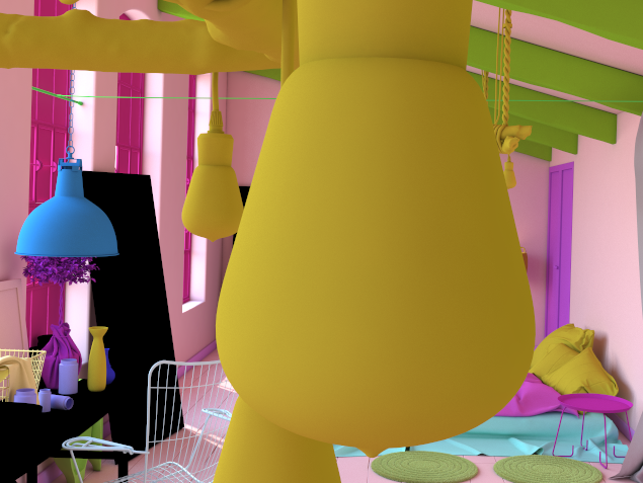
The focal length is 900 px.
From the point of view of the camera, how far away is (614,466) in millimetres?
7003

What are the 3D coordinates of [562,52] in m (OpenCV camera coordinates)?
(1.79, -1.41, 6.53)

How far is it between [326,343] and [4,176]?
5.65 m

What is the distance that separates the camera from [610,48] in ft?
19.6

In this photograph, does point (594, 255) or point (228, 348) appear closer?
point (228, 348)

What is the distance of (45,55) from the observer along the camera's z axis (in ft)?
4.33

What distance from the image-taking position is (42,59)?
1.32 metres

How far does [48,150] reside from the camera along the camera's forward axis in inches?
267

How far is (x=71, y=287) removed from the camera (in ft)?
23.6

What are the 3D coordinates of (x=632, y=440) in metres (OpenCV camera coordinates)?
(2.28, 1.46, 6.53)

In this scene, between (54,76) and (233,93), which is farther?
(233,93)

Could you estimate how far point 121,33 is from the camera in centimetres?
135

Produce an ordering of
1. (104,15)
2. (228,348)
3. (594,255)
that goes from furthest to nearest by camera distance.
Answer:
1. (594,255)
2. (104,15)
3. (228,348)

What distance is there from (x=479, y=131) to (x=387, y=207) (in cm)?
4

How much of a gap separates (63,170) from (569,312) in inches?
287

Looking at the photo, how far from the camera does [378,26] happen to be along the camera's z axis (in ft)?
0.85

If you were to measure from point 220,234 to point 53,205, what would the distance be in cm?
351

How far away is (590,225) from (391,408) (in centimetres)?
971

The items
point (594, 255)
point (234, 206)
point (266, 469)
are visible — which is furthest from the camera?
point (594, 255)

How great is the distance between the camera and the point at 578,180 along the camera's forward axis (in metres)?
10.2

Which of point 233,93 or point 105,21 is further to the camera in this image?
point 233,93

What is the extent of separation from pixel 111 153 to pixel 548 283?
6793mm

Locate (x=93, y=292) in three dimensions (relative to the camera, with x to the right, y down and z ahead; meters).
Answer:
(-1.71, 0.38, 6.89)
